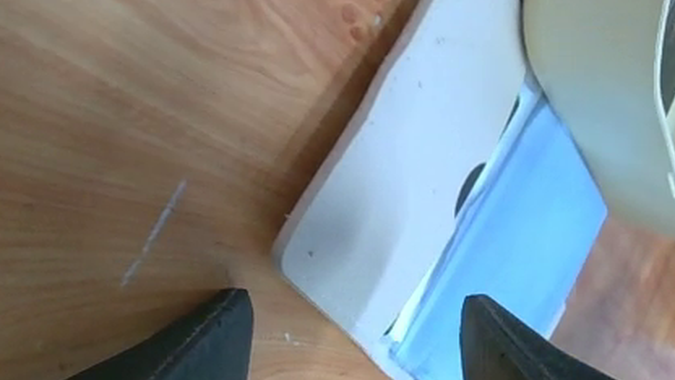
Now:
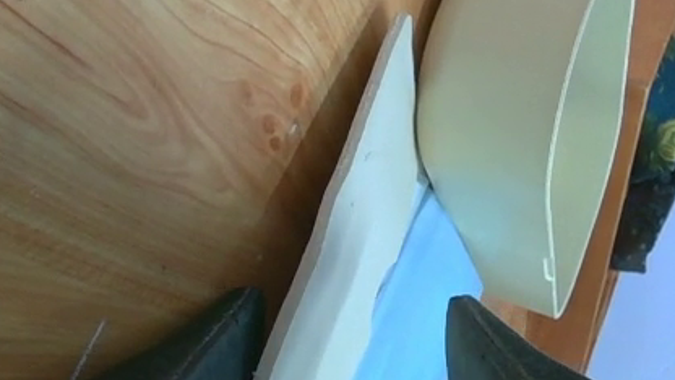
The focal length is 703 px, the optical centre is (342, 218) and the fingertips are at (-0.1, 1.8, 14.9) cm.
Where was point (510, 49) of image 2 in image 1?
out of view
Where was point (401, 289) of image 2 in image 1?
[502, 193]
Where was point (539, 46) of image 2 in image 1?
out of view
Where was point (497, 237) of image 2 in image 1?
[616, 150]
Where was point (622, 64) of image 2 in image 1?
out of view
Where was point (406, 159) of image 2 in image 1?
[505, 59]
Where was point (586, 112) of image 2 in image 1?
out of view
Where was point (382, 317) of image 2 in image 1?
[473, 222]
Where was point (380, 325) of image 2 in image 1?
[469, 228]
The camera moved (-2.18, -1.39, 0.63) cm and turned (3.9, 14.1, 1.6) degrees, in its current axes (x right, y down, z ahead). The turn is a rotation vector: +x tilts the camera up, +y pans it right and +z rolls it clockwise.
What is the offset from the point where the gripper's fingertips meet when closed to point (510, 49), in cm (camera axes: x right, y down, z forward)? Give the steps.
Match in image 1: out of view, so can't triangulate
Depth ≈ 18.1 cm
Right of the camera = (x - centre x) × depth / focal length = (510 - 342) × 18.1 / 703 = 4.3 cm
Down from the camera = (y - centre y) × depth / focal length = (49 - 218) × 18.1 / 703 = -4.4 cm
Offset = (right, down, depth) - fingertips = (4.3, -4.4, 18.1) - (-0.1, 1.8, 14.9) = (4.4, -6.2, 3.2) cm
Between the fingers? no
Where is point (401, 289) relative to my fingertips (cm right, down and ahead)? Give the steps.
Match in image 1: (502, 193)
Lens distortion: small
With the camera's turn undone = (502, 193) rotated by (-3.9, -14.1, -1.6) degrees = (326, 239)
Disparity in x = 326 - 401 = -75 px
Pixels from centre = 326 - 342 = -16 px
Depth = (focal length × move right - pixels from centre × move ahead) / disparity = (703 × (-2.18) - (-16) × 0.63) / (-75) = (-1532.54 - (-10.08)) / (-75) = -1522.46 / (-75) = 20.3 cm
Right of the camera = (x - centre x) × depth / focal length = (401 - 342) × 20.3 / 703 = 1.7 cm
Down from the camera = (y - centre y) × depth / focal length = (289 - 218) × 20.3 / 703 = 2.1 cm
Offset = (right, down, depth) - fingertips = (1.7, 2.1, 20.3) - (-0.1, 1.8, 14.9) = (1.8, 0.3, 5.4) cm
Between the fingers? no
